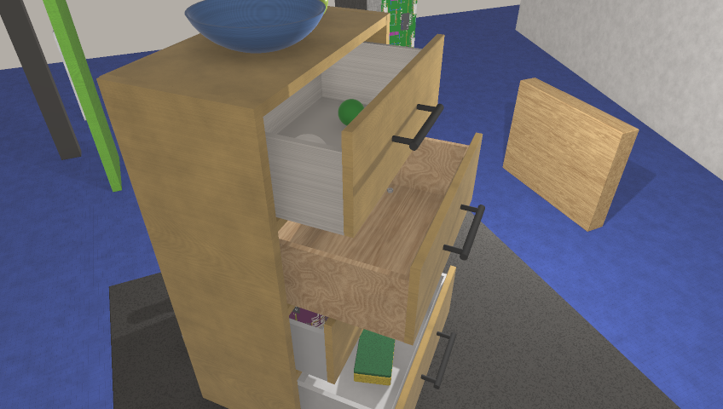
Operator: How far apart are the sponge seen at (374, 359) and pixel (199, 355) in real space, point to point?
Robot: About 31.5 centimeters
Operator: How far apart are the bowl seen at (255, 18) and the ball seen at (349, 110) in real space, point to point?
Robot: About 18.5 centimeters
Operator: How far apart are pixel (395, 360) and pixel (681, 338) in real space, point to point?
Robot: About 158.1 centimeters
Operator: How far apart are pixel (601, 308) and pixel (359, 30) in real space, point to point?
Robot: About 184.2 centimeters
Operator: How far apart are pixel (273, 129) and pixel (43, 398) in real space, point to point?
Robot: About 160.8 centimeters
Operator: The sponge seen at (374, 359) and the ball seen at (349, 110): which is further from the camera?
Robot: The sponge
